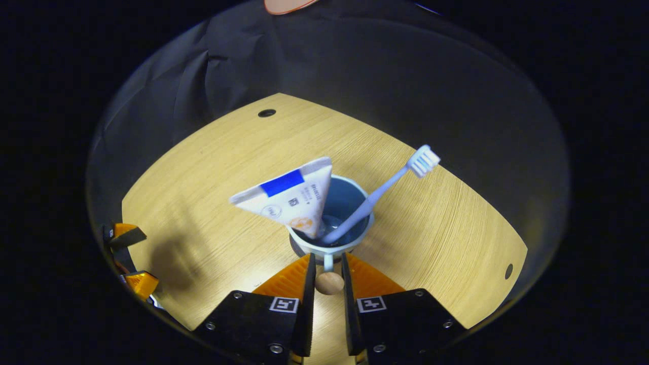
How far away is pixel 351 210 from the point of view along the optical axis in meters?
0.184

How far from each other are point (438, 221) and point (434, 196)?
6.4 centimetres

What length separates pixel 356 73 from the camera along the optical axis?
0.274 metres

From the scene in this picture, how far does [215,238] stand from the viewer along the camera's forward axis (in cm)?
23.8

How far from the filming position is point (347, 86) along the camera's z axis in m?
0.325

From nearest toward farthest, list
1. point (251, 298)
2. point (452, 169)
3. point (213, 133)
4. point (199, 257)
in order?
1. point (251, 298)
2. point (199, 257)
3. point (452, 169)
4. point (213, 133)

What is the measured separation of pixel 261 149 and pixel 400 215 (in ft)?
1.150

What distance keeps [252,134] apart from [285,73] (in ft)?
0.892

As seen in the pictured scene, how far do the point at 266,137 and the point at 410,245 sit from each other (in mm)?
436

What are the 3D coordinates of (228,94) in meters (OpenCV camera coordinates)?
(-0.396, -0.428, 0.466)

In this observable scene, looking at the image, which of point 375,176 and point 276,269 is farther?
point 375,176

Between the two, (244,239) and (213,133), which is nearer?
(244,239)

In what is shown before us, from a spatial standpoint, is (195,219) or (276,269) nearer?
(276,269)

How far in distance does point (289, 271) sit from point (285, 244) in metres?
0.143

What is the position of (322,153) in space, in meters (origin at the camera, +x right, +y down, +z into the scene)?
(-0.008, -0.087, 0.361)

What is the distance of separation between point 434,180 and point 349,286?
1.129 feet

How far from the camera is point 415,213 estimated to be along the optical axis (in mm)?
273

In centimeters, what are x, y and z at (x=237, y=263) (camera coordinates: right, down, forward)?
(-14.8, 14.4, 21.6)

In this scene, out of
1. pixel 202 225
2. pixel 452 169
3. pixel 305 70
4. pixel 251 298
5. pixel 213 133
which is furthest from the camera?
pixel 213 133

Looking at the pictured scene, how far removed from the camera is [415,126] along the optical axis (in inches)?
11.57

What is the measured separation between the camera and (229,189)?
30.2 cm

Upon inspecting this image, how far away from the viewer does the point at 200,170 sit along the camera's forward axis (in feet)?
1.088

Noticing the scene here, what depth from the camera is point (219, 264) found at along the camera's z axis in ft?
0.689
